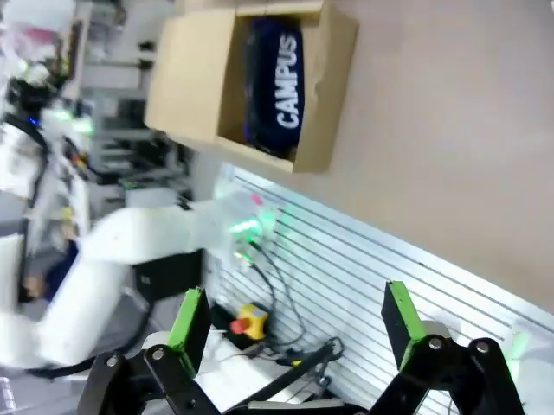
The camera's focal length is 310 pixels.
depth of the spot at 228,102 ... 522 millimetres
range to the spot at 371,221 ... 453 millimetres
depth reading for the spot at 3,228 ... 3479 millimetres
